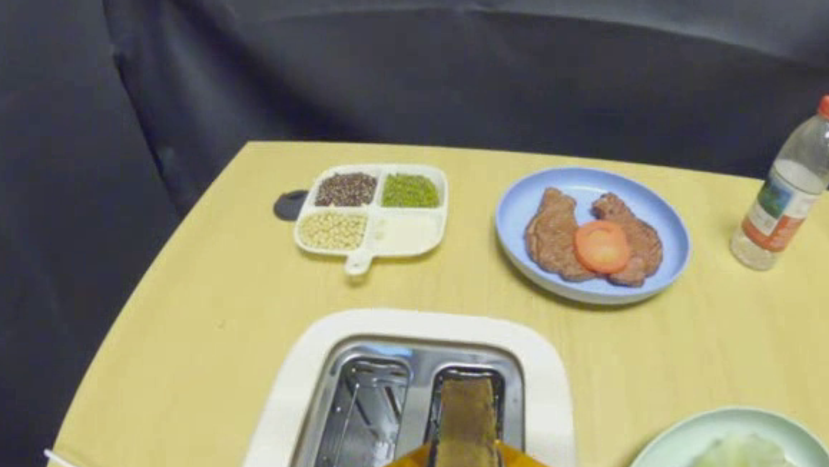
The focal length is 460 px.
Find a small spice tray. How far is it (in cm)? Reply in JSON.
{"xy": [365, 229], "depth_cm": 45.4}
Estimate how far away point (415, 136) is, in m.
0.704
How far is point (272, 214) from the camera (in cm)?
49.0
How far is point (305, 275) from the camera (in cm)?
42.1
